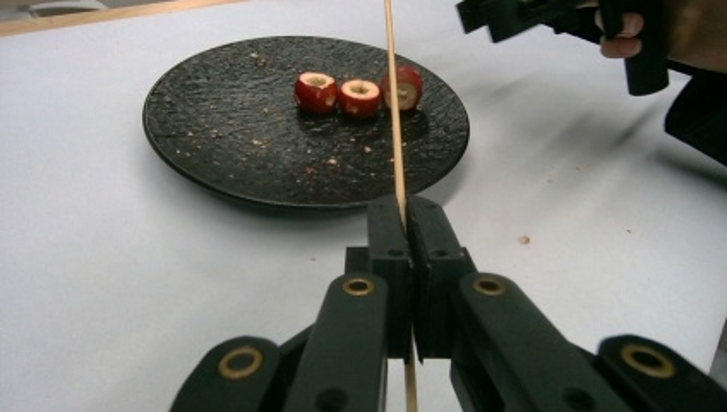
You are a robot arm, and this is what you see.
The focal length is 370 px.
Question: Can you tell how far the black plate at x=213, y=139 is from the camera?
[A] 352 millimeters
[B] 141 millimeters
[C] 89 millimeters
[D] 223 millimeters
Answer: D

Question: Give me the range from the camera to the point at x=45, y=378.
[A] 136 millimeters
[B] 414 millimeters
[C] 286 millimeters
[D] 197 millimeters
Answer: A

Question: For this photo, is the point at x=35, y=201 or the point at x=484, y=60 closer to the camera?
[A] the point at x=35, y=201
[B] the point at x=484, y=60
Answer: A

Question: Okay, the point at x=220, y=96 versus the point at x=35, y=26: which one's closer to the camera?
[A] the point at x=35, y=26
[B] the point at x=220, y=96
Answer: B

